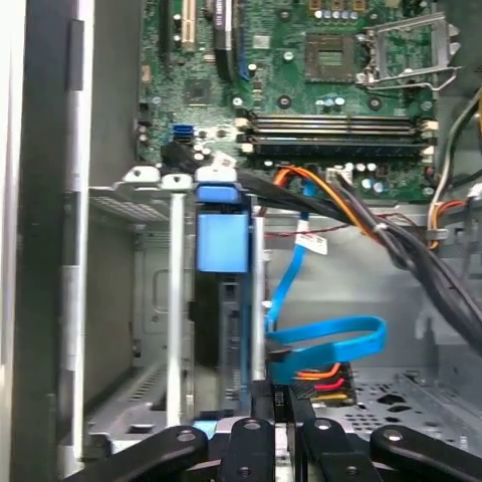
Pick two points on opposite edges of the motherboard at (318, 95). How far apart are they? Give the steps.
True span ≈ 24.3 cm
Endpoints: (140, 85), (434, 102)
Apparent span = √((434 − 140)² + (102 − 85)²) = 294 px
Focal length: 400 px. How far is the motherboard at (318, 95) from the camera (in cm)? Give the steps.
Depth = focal length × true span ÷ apparent span = 400 × 24.3 ÷ 294 = 33.1 cm
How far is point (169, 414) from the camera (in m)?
0.18
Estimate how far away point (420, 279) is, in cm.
24.3
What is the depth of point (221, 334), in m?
0.18
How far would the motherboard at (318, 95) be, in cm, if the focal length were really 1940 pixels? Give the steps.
Depth = focal length × true span ÷ apparent span = 1940 × 24.3 ÷ 294 = 160.3 cm
